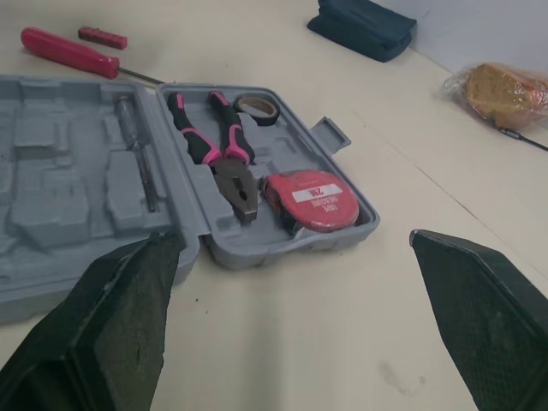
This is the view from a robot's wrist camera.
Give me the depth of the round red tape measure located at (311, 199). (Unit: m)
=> Approx. 0.224 metres.
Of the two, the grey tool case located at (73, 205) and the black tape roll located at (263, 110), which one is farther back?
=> The black tape roll.
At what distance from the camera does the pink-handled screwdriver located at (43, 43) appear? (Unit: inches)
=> Approx. 11.7 inches.
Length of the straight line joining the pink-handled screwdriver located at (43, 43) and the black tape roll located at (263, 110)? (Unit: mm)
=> Approx. 205 millimetres.
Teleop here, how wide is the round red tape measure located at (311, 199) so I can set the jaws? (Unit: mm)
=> Approx. 62 millimetres.
